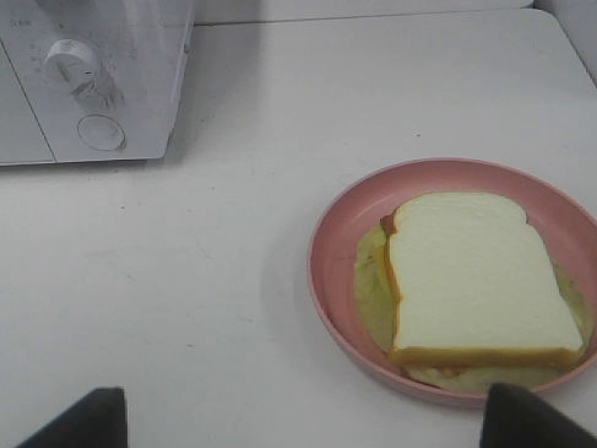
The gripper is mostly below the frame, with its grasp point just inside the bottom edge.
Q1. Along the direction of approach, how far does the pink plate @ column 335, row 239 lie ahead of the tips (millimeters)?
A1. 328 millimetres.

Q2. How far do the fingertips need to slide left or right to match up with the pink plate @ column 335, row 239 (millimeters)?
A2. Right 30 millimetres.

